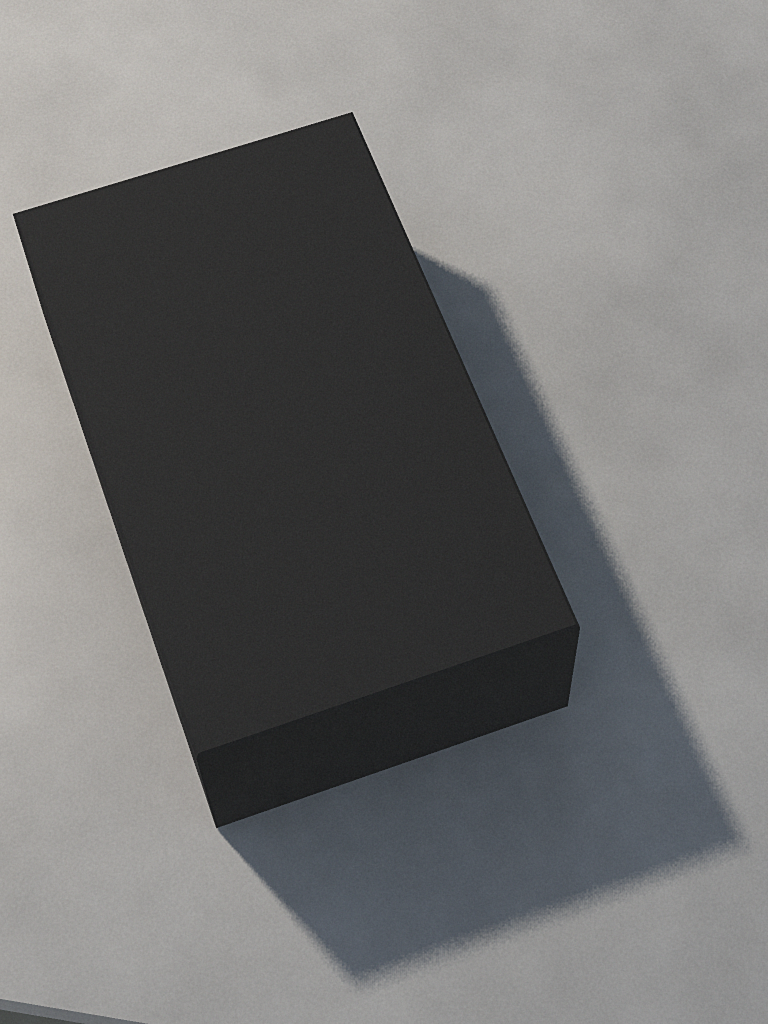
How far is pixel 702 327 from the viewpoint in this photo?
1.841 ft

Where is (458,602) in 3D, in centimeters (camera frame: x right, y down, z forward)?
(1.7, 2.0, 47.1)

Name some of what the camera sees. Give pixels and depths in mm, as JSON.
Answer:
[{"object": "box", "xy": [297, 468], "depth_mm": 488}]

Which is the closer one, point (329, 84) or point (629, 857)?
point (629, 857)

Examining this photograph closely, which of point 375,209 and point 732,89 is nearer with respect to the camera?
point 375,209

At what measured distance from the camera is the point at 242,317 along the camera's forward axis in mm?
507

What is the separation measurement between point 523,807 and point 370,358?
11.4cm

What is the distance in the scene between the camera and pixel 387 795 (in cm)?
50.2

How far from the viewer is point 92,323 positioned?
0.51 meters

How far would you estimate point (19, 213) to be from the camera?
523mm

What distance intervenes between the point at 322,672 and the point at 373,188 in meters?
0.13

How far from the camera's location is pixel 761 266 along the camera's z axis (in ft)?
1.87

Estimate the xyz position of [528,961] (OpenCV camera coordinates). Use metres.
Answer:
(0.034, 0.104, 0.483)

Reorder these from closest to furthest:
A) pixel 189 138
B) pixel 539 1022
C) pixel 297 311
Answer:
pixel 539 1022 → pixel 297 311 → pixel 189 138

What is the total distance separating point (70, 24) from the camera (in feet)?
2.01

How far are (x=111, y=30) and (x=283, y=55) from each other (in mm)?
52

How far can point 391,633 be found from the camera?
1.536 ft

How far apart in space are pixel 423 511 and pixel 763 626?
0.10 metres
